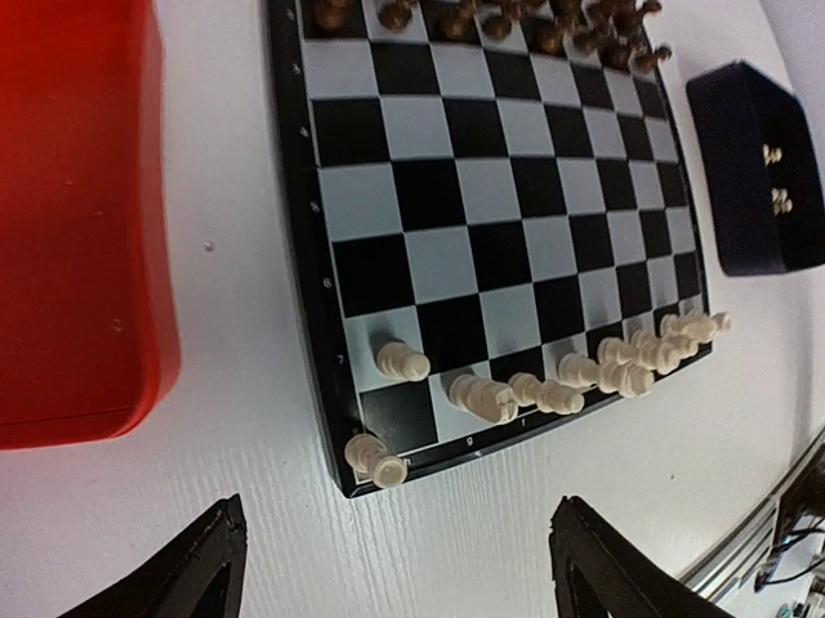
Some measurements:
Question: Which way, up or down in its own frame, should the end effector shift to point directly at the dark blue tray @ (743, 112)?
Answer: up

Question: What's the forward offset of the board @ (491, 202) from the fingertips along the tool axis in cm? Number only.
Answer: 14.2

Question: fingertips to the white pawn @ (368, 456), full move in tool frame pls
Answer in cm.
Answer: left: 1.3; down: 3.8; forward: 6.2

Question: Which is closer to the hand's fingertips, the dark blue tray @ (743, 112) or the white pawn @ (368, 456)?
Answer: white pawn

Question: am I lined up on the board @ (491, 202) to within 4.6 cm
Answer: No

